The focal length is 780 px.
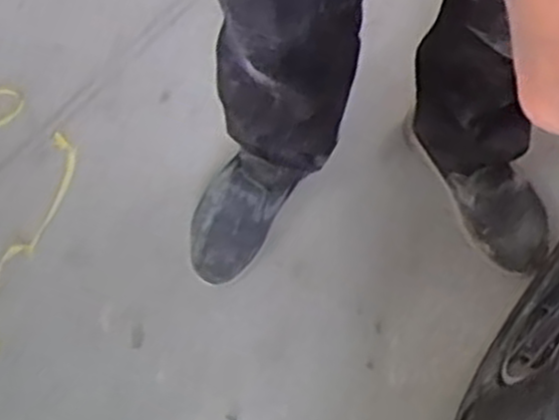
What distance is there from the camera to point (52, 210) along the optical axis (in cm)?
105.8

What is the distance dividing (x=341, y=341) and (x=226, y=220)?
0.216 metres

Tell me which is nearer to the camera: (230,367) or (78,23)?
(230,367)

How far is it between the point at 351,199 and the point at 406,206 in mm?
77

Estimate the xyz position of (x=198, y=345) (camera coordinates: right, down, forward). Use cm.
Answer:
(-10.5, 17.6, 100.5)

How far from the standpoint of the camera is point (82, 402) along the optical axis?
3.199ft

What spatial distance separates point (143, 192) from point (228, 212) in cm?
14.5

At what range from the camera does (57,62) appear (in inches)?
45.15

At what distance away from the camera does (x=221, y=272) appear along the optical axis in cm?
100.6

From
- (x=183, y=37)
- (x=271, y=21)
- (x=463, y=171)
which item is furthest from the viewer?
(x=183, y=37)

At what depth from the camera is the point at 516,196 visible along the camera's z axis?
39.42 inches

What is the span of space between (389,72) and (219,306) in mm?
398

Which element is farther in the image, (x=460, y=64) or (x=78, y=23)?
(x=78, y=23)

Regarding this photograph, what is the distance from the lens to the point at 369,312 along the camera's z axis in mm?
1027

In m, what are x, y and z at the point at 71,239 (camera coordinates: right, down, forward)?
(-0.283, 0.041, 1.043)

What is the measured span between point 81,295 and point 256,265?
0.236 metres

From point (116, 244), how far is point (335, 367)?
0.336 metres

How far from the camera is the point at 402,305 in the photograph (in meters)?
1.036

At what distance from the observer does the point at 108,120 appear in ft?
3.656

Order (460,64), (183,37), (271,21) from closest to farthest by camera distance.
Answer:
(271,21) < (460,64) < (183,37)

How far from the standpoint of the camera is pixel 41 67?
1.143 metres

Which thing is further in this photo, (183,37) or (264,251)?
(183,37)

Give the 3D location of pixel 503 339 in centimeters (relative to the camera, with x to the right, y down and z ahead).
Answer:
(24.3, 14.1, 85.4)
